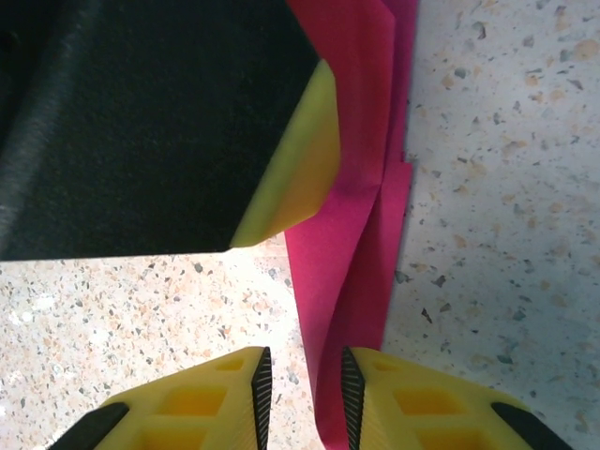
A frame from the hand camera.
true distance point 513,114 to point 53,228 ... 9.7 centimeters
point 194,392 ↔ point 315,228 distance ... 5.5 centimeters
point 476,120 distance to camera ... 9.1 centimeters
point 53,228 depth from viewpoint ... 4.8 centimeters
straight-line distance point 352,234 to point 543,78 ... 5.9 centimeters
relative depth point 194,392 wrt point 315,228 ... -3.7 centimeters
